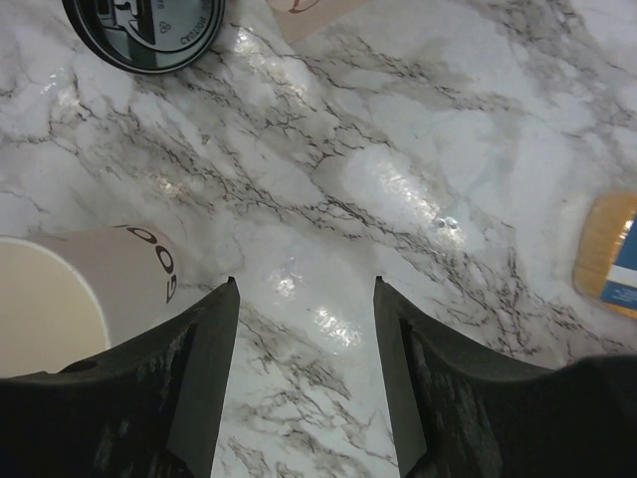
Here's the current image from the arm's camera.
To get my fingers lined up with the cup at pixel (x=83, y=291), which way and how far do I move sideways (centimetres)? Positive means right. -9.3
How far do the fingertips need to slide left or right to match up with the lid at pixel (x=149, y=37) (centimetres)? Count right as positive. -9.8
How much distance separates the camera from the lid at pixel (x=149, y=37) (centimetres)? 23.7
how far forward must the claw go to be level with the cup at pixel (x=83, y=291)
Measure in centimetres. 0.8
